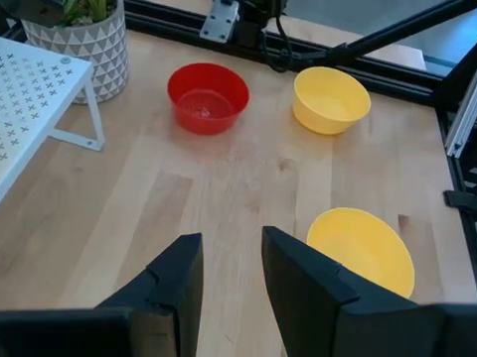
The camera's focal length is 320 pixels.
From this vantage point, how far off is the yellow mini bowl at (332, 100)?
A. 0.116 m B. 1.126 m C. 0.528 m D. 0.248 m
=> C. 0.528 m
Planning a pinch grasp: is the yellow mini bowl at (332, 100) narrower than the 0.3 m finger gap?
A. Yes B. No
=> A. Yes
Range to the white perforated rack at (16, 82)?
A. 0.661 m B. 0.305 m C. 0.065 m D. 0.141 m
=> B. 0.305 m
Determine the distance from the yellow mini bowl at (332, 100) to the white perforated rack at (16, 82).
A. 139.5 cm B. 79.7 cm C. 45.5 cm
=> C. 45.5 cm
